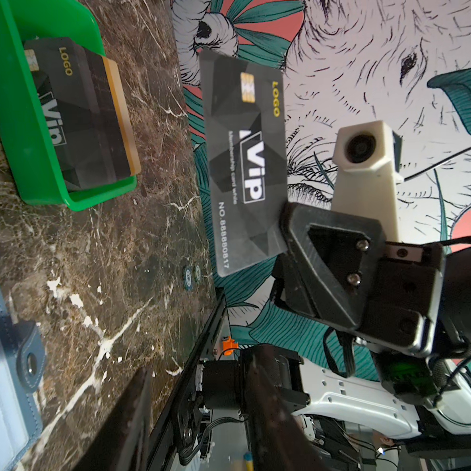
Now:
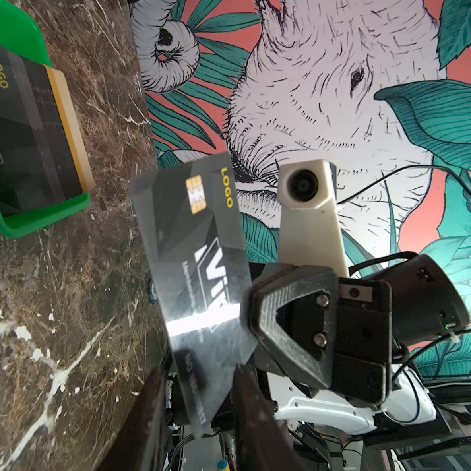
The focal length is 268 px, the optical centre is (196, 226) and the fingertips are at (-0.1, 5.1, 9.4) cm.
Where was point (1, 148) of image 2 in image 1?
[65, 130]
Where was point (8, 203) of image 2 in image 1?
[70, 181]
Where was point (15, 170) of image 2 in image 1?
[76, 150]
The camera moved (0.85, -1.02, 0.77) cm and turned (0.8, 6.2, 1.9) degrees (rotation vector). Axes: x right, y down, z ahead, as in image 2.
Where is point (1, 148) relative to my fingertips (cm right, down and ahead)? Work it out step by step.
Same point in image 1: (65, 130)
Lens distortion: small
Without the rotation = (65, 130) rotated by (-0.8, -6.2, -1.9) degrees = (24, 133)
Disparity in x = 24 - 1 = 23 px
Pixels from centre = 24 - 196 = -172 px
Depth = (focal length × move right - pixels from centre × move ahead) / disparity = (268 × 0.85 - (-172) × 0.77) / 23 = (227.8 - (-132.44)) / 23 = 360.24 / 23 = 15.7 cm
Right of the camera ≈ -11.4 cm
Down from the camera ≈ -4.3 cm
From the fingertips = (right, down, depth) - fingertips = (-11.4, -4.3, 15.7) - (-0.1, 5.1, 9.4) = (-11.3, -9.4, 6.3) cm
Between the fingers? no
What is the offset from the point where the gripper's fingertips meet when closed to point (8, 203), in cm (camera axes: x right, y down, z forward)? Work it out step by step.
Same point in image 1: (70, 181)
Lens distortion: small
Without the rotation = (70, 181) rotated by (-0.8, -6.2, -1.9) degrees = (31, 187)
Disparity in x = 31 - 8 = 23 px
Pixels from centre = 31 - 196 = -165 px
Depth = (focal length × move right - pixels from centre × move ahead) / disparity = (268 × 0.85 - (-165) × 0.77) / 23 = (227.8 - (-127.05)) / 23 = 354.85 / 23 = 15.4 cm
Right of the camera = (x - centre x) × depth / focal length = (8 - 196) × 15.4 / 268 = -10.8 cm
Down from the camera = (y - centre y) × depth / focal length = (203 - 226) × 15.4 / 268 = -1.3 cm
From the fingertips = (right, down, depth) - fingertips = (-10.8, -1.3, 15.4) - (-0.1, 5.1, 9.4) = (-10.7, -6.4, 6.0) cm
Between the fingers? no
